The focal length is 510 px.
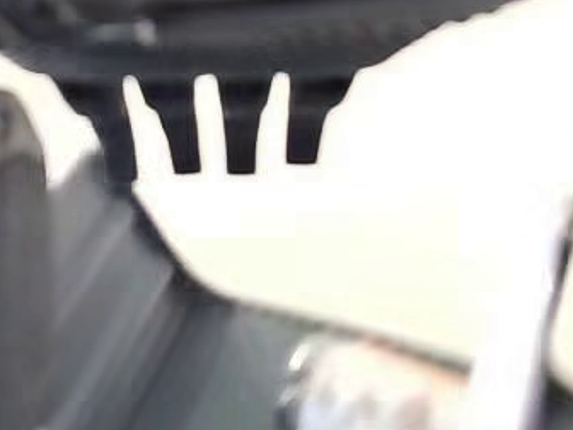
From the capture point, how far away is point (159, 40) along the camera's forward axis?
0.063 metres

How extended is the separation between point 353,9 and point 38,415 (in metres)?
0.109

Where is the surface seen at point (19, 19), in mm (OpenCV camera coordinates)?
(-31, -22, 55)

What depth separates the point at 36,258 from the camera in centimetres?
10.0

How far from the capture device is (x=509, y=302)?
35.1 centimetres

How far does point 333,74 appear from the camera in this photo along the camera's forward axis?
0.272 feet

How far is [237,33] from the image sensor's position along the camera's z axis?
62mm

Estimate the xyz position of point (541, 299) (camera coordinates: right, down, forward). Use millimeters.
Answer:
(158, 52, 344)

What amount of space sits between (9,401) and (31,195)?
0.129ft

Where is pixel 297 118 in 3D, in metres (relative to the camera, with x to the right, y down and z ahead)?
(0.002, -0.023, 0.123)

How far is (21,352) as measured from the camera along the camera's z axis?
0.322 ft

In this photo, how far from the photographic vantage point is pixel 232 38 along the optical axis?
0.207ft

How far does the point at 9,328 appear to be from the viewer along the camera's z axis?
0.304 feet

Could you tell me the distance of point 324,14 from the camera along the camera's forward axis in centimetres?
5.9
